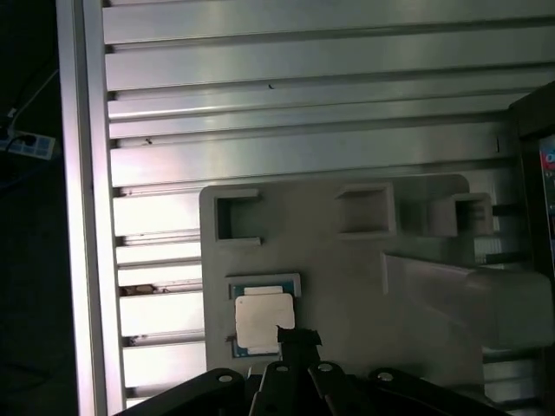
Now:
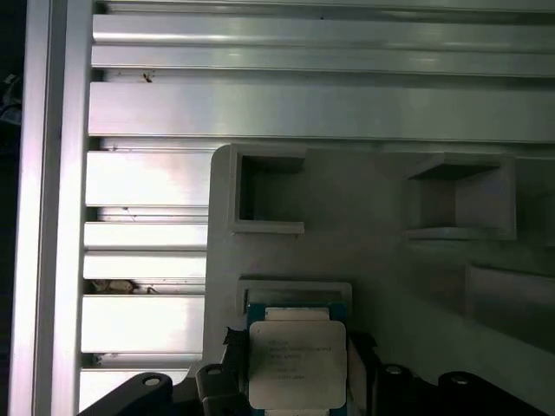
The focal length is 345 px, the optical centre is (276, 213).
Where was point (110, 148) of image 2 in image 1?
[127, 193]
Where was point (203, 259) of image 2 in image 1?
[199, 266]
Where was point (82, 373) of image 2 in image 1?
[124, 351]
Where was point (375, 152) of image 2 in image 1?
[311, 182]
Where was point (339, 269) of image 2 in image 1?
[292, 265]
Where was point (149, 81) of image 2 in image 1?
[151, 143]
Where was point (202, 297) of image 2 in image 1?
[201, 292]
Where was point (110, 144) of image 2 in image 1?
[127, 190]
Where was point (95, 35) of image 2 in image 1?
[110, 115]
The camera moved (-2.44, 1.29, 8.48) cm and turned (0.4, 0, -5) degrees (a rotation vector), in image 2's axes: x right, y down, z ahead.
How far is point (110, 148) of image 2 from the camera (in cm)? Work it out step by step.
In image 1: (127, 193)
Lens distortion: small
With the camera's turn undone = (127, 193) rotated by (-0.4, 0, 5) degrees = (129, 183)
Parallax in y = 183 - 148 = 35 px
Pixels from centre = 183 - 213 = -30 px
Depth = (focal length × move down - pixels from centre × move ahead) / parallax = (345 × 1.29 - (-30) × 8.48) / 35 = (445.05 - (-254.4)) / 35 = 699.45 / 35 = 20.0 cm
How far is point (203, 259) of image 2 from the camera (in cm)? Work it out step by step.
In image 1: (199, 266)
Lens distortion: small
With the camera's turn undone = (199, 266) rotated by (-0.4, 0, 5) degrees = (194, 262)
Parallax in x = 194 - 203 = -9 px, too small to triangulate
Estimated depth ≈ 18.9 cm
